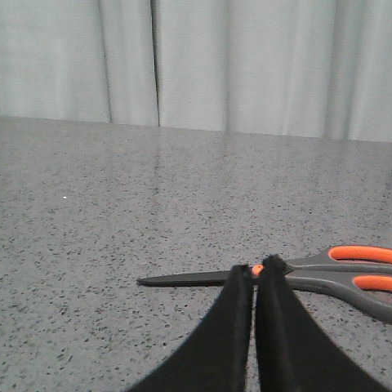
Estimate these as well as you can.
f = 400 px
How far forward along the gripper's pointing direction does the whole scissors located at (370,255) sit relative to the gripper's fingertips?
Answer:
6.8 inches ahead.
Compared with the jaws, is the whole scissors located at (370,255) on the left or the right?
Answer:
For the whole scissors located at (370,255), it's right.
